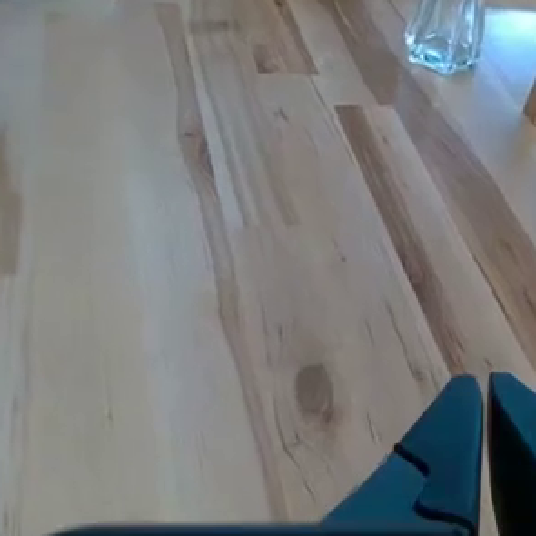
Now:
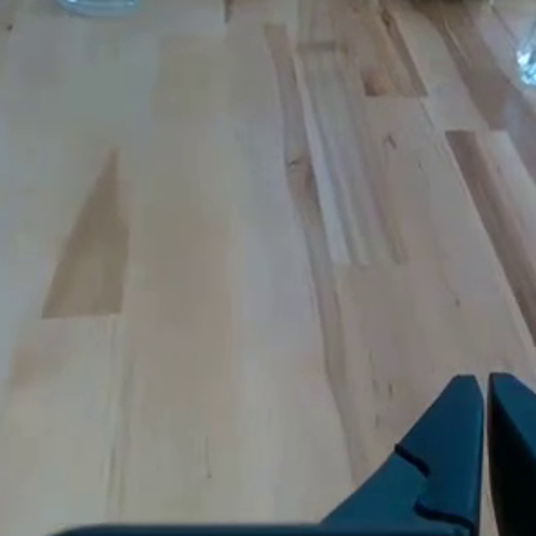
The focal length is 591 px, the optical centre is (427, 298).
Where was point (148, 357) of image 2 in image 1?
[46, 313]
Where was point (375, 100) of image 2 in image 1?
[267, 77]
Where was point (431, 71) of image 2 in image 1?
[322, 50]
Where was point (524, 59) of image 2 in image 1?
[410, 39]
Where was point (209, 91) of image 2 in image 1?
[100, 67]
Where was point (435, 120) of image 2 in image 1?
[325, 96]
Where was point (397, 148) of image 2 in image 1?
[288, 121]
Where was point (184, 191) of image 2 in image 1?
[77, 162]
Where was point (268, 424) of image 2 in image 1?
[166, 367]
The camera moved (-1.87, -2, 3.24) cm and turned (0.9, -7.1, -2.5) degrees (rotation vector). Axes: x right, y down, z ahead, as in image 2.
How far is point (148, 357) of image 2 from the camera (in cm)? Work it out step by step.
Match in image 1: (46, 313)
Lens distortion: small
With the camera's turn undone = (46, 313) rotated by (-0.9, 7.1, 2.5) degrees = (142, 307)
Shift in y = 307 - 357 = -50 px
Pixels from centre = 307 - 298 = 9 px
Depth = (focal length * move down - pixels from centre * move ahead) / shift = (591 * (-2) - 9 * 3.24) / (-50) = (-1182 - 29.16) / (-50) = -1211.16 / (-50) = 24.2 cm
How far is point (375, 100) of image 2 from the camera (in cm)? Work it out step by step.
Match in image 1: (267, 77)
Lens distortion: small
With the camera's turn undone = (267, 77) rotated by (-0.9, 7.1, 2.5) degrees = (353, 88)
Shift in x = 353 - 375 = -22 px
Pixels from centre = 353 - 427 = -74 px
Depth = (focal length * move right - pixels from centre * move ahead) / shift = (591 * (-1.87) - (-74) * 3.24) / (-22) = (-1105.17 - (-239.76)) / (-22) = -865.41 / (-22) = 39.3 cm
